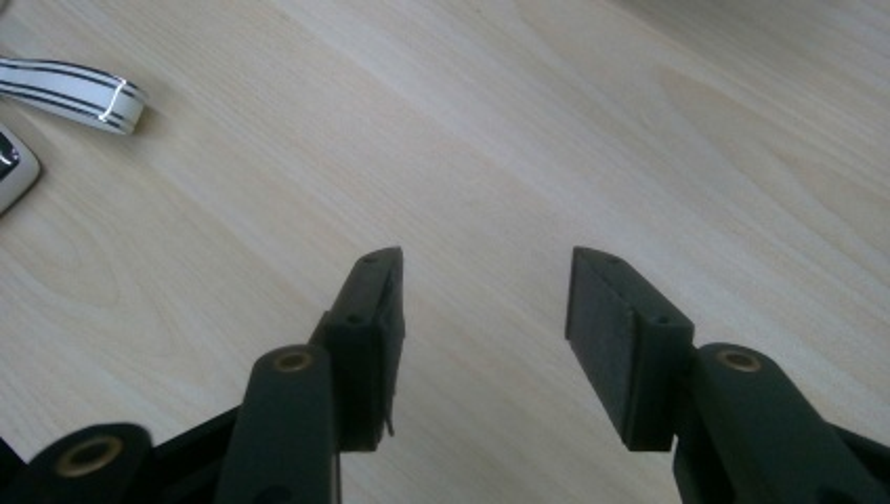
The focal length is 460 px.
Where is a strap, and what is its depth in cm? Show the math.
Position in the image: (72, 93)
Edges: (61, 117), (78, 65)
Apparent size = √((78 − 61)² + (117 − 65)²) = 55 px
Physical size ≈ 2.1 cm
Depth = focal length × physical size / apparent size = 460 × 2.1 / 55 = 17.6 cm
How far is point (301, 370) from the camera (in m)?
0.07
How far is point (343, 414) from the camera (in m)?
0.07
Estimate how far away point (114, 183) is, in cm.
17.9
